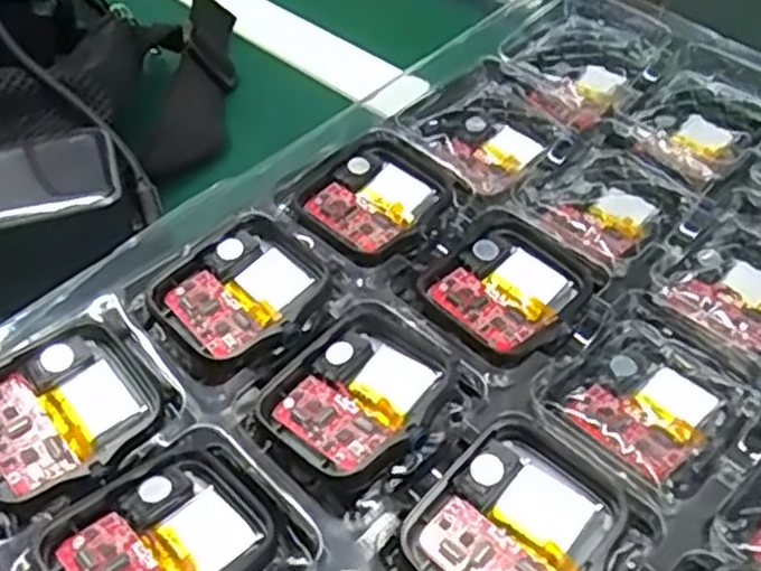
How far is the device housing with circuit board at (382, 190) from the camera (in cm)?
24.5
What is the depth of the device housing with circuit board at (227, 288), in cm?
21.3
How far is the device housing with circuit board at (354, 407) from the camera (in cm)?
19.2
